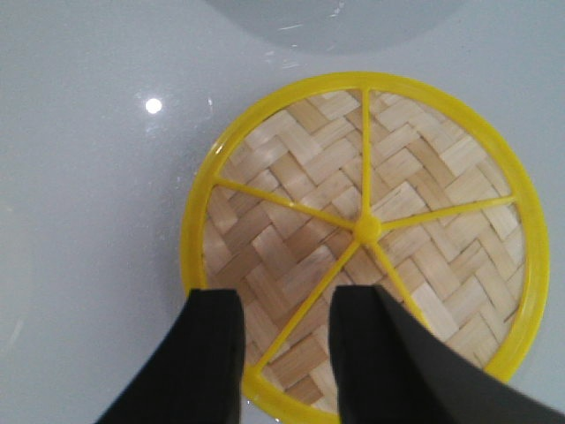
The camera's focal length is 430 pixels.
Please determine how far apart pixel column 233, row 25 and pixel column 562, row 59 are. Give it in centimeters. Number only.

24

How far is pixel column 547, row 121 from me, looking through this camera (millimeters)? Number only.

297

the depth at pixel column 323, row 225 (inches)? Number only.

10

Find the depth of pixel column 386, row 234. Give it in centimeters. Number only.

24

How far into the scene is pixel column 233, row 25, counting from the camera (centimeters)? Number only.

32

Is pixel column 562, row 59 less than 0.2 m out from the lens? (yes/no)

No.

